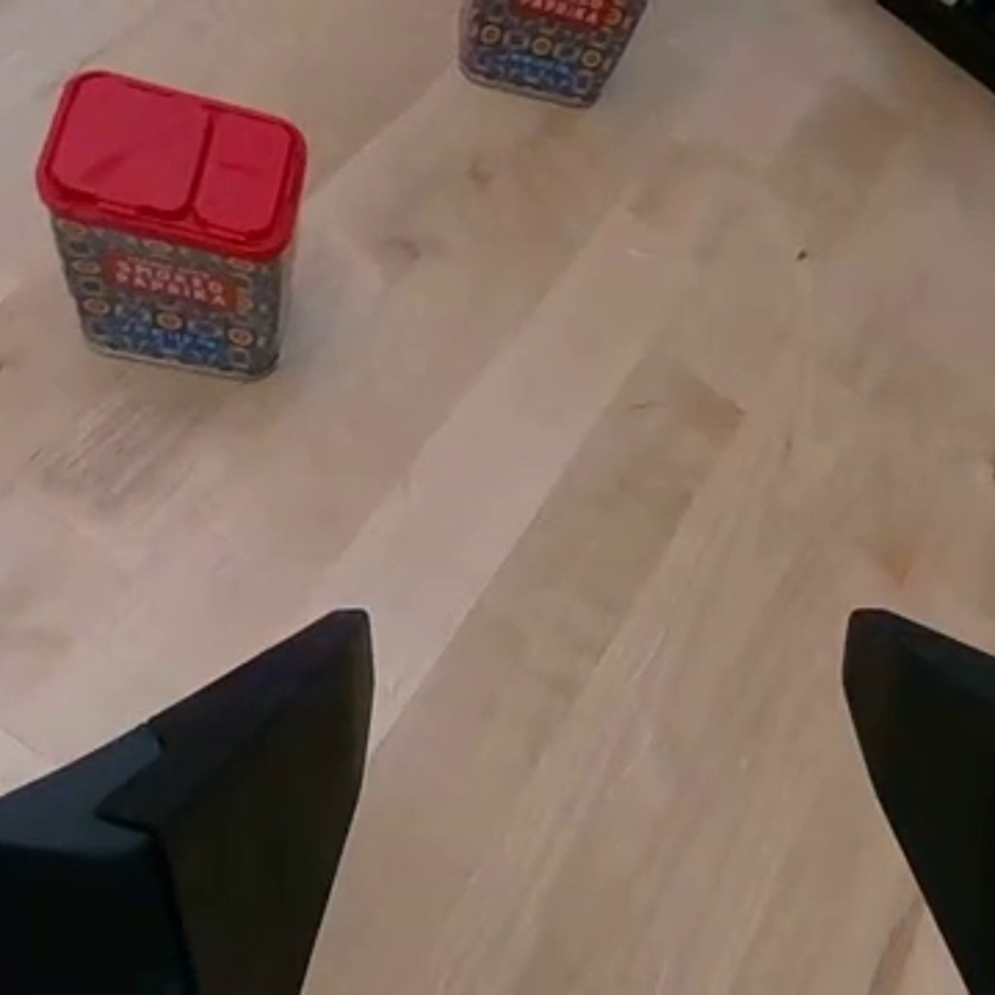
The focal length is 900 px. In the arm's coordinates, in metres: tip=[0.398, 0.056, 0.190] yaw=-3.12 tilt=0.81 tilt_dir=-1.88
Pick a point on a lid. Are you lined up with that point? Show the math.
Lid: at (172, 167)
Going straight down, the gripper lands at: (359, 800)
Offset right in the picture ≈ -0.075 m
Offset up in the picture ≈ 0.153 m
Picture right, in the arm's axes = (cos(yaw), sin(yaw)) = (cos(-3.12), sin(-3.12)) = (-1.000, -0.022)
Picture up, in the arm's axes = (-sin(yaw), cos(yaw)) = (0.022, -1.000)
Move = offset right * picture right + offset up * picture up = -0.075 * (-1.000, -0.022) + 0.153 * (0.022, -1.000) = (0.078, -0.151) m
Target = tip + move = (0.398, 0.056) + (0.078, -0.151) = (0.476, -0.095) m
Length of the move = sqrt(0.078^2 + (-0.151)^2) = 0.170 m
Lined up (within 0.02 m)? 0.170 >= 0.02, so no
